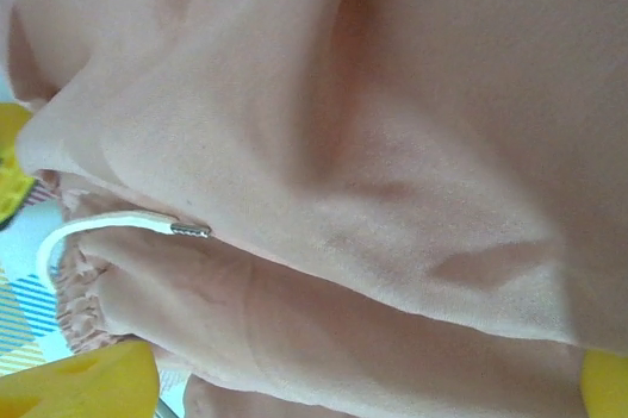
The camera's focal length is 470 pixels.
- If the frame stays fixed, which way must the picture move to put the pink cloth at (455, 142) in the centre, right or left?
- Left
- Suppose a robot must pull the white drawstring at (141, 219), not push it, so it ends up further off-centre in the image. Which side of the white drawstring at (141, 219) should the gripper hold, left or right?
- Left
